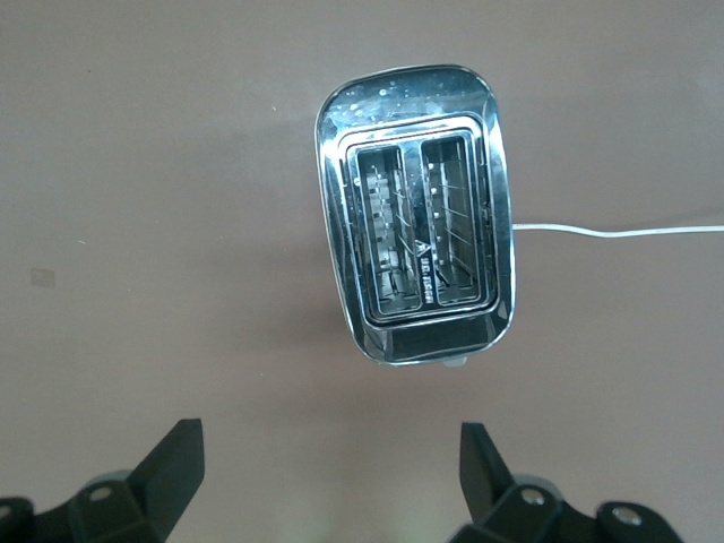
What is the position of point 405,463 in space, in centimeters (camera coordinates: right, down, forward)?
(5.8, 27.2, 62.4)

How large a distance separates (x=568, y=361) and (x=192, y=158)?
55.4 cm

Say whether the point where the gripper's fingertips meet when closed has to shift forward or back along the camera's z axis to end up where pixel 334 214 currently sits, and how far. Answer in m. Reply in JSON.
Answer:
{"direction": "forward", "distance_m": 0.201}

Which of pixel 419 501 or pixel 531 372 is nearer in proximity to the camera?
pixel 531 372

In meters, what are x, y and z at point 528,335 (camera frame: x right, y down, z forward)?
(0.220, 0.083, 0.585)

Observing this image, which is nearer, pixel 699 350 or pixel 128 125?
pixel 128 125

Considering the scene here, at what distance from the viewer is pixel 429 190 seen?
1.195ft

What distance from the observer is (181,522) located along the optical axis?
2.094ft

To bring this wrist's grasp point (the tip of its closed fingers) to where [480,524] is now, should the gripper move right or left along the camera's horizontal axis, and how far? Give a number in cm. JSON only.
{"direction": "right", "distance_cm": 3.7}

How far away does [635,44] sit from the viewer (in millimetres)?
509

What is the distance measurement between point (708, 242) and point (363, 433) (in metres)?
0.522

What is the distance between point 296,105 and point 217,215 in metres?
0.164

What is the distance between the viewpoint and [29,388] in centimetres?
58.6

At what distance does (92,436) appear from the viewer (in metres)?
0.604

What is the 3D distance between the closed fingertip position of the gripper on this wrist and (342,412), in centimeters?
46.0

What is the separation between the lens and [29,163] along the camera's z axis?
52.2 centimetres

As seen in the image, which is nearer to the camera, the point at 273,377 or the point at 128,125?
the point at 128,125

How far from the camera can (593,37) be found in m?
0.506

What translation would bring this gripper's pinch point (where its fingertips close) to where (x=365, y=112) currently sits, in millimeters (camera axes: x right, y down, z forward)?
(12, -187, 182)

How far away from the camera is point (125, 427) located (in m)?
0.602

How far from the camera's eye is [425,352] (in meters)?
0.390

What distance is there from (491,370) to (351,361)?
191mm

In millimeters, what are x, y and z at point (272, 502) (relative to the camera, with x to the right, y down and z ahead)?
(-135, 335, 634)

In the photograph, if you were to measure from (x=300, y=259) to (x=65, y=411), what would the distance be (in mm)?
391

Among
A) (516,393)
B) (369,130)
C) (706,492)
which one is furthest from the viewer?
(706,492)

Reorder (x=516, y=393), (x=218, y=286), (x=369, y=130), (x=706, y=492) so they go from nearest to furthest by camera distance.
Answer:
1. (x=369, y=130)
2. (x=218, y=286)
3. (x=516, y=393)
4. (x=706, y=492)

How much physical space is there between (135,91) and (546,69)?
0.485m
